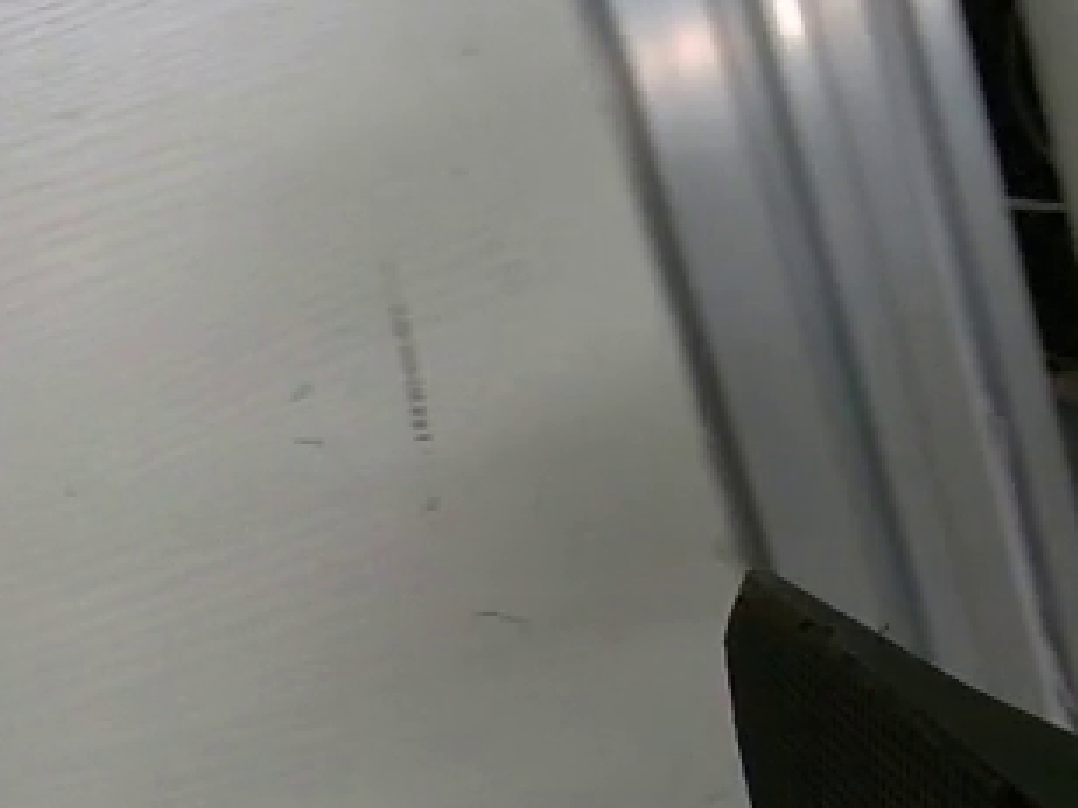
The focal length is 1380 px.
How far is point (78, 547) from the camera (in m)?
0.301
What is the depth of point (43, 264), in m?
0.287
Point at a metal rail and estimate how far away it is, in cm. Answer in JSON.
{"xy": [792, 113], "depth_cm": 27.7}
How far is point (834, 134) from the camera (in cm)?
27.7
